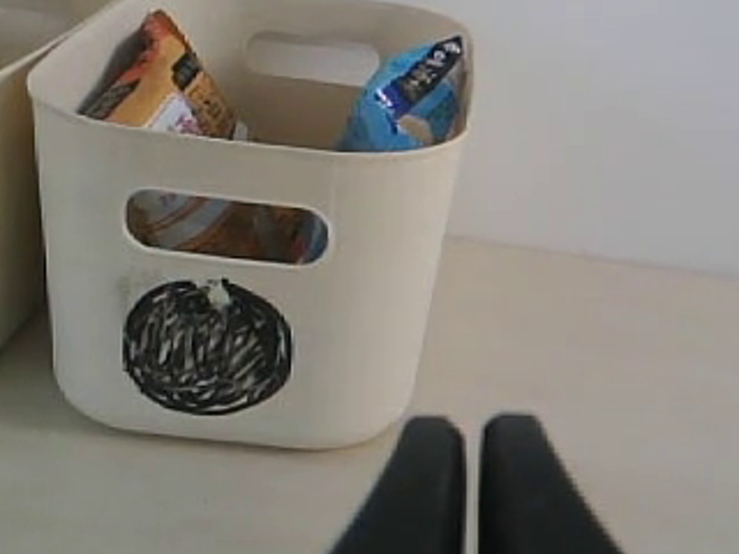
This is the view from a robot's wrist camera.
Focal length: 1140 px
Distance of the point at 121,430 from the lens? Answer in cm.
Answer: ~51 cm
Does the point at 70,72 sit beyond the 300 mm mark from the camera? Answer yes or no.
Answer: yes
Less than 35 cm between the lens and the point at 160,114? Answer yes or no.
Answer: no
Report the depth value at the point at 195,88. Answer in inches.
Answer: ~22 in
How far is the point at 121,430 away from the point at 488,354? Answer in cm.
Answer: ~19 cm
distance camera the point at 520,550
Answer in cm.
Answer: ~9 cm
